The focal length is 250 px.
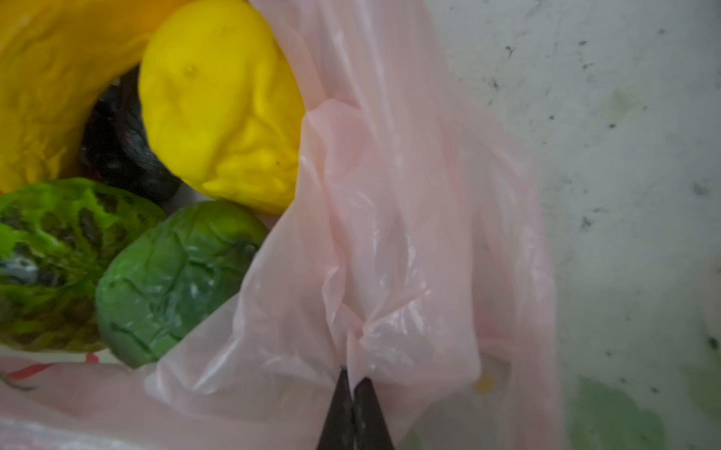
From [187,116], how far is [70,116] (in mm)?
73

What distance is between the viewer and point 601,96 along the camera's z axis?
3.98 inches

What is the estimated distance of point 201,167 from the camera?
0.090m

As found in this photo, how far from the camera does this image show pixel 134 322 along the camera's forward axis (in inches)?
3.84

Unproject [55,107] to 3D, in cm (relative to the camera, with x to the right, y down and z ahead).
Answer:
(-12.2, -5.1, 10.4)

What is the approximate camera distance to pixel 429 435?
4.00 inches

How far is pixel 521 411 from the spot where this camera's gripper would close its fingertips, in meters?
0.065

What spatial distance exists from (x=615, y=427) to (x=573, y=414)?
1.2 centimetres

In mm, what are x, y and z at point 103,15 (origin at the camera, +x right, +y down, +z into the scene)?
(-93, -78, 94)

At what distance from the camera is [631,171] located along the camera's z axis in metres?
0.095

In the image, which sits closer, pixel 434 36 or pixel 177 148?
pixel 177 148

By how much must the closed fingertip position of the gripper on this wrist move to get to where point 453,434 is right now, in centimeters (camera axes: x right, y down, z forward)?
(4.0, 2.1, 0.5)

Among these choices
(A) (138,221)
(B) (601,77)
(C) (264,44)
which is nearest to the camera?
(C) (264,44)

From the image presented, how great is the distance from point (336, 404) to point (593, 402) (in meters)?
0.092

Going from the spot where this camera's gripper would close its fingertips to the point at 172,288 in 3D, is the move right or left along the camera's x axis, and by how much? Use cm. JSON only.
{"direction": "left", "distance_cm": 6.9}

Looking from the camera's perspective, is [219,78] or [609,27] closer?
[219,78]

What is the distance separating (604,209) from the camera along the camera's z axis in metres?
0.096

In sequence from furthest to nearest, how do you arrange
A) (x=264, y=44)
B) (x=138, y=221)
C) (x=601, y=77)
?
(x=138, y=221) > (x=601, y=77) > (x=264, y=44)

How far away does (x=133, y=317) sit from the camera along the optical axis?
3.84 inches

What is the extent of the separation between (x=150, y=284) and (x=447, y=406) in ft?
0.411

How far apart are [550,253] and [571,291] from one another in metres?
0.015

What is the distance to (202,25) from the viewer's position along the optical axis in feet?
0.269

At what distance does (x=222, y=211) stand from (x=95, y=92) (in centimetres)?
8.0

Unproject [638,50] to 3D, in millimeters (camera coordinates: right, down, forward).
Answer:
(112, -70, 100)

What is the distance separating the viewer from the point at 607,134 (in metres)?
0.099

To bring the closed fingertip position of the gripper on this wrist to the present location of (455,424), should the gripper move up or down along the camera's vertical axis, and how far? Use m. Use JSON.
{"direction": "down", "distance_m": 0.018}

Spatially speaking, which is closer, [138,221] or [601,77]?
[601,77]
